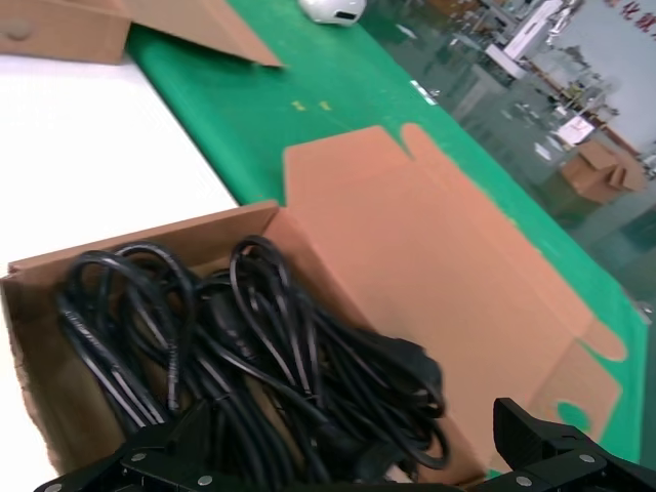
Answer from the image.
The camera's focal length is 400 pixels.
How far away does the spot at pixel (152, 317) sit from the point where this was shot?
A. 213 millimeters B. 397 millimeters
A
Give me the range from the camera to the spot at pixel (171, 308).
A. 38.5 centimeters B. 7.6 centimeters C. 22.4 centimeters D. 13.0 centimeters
C
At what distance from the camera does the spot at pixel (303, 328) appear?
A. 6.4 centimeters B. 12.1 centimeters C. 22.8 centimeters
C
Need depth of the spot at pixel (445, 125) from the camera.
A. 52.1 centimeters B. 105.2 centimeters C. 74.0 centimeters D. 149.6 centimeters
C
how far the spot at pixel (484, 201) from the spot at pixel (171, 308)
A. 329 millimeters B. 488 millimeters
A
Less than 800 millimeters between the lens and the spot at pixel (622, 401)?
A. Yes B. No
A
